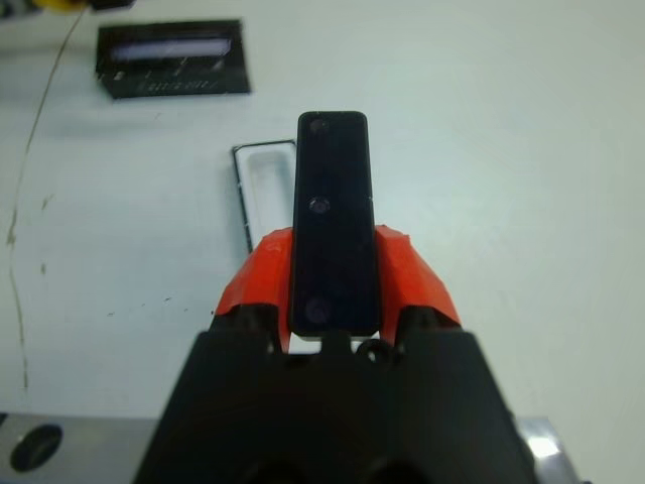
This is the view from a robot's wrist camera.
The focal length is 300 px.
Depth estimate for the box at (263, 193), please. In centimetres, please.
21.1 cm
Pick the nearer of the spot at (219, 279) and the spot at (271, 57).
the spot at (219, 279)
Guess how far the spot at (196, 72) is from the lens. In centimetres, please.
21.9 cm
Between the spot at (283, 240) and the spot at (183, 347), which is nearer the lens?
the spot at (283, 240)
Using depth, how far is the spot at (191, 249) from the box at (263, 193)? In centimetres, please.
6.4 cm
The spot at (458, 120) is how far from the camera? In centimetres, please.
26.8 cm
Measure the straight-line distance from the spot at (458, 120) to the spot at (196, 72). In centimetres, please.
21.8 cm
